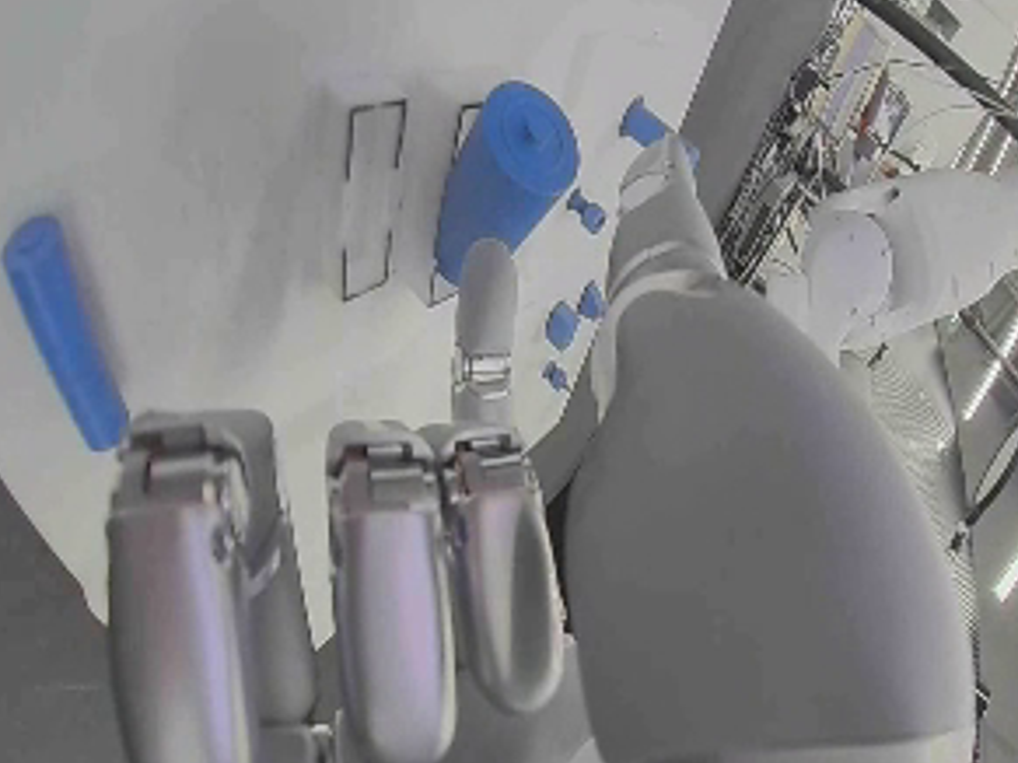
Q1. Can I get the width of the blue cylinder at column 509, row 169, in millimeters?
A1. 31

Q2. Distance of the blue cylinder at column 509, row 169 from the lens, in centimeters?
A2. 12.8

